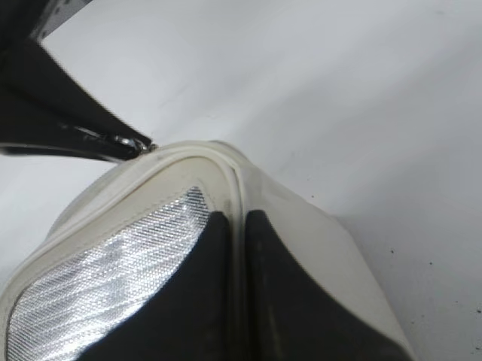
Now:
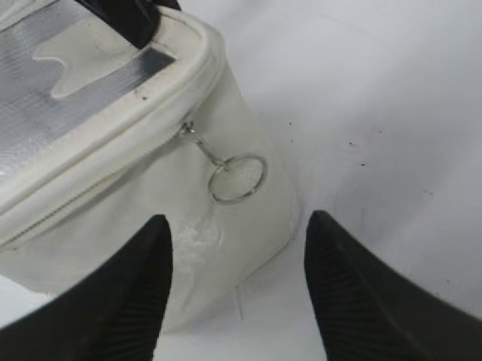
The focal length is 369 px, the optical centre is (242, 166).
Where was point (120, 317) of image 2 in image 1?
on the gripper
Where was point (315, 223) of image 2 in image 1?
on the gripper
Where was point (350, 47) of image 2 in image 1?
out of view
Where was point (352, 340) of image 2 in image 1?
on the gripper
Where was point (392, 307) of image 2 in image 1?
on the gripper
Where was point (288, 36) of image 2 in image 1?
out of view
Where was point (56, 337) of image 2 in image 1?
on the gripper
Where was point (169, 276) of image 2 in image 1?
on the gripper
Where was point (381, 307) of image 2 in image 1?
on the gripper
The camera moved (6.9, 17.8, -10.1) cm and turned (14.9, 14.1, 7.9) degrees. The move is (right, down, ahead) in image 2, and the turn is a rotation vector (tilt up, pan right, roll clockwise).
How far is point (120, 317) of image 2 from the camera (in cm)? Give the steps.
Same point in image 1: it moves with the camera, so can't triangulate
Depth by eye ≈ 7.5 cm
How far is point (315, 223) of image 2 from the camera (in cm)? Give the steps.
Same point in image 1: it moves with the camera, so can't triangulate
Depth by eye ≈ 11.0 cm
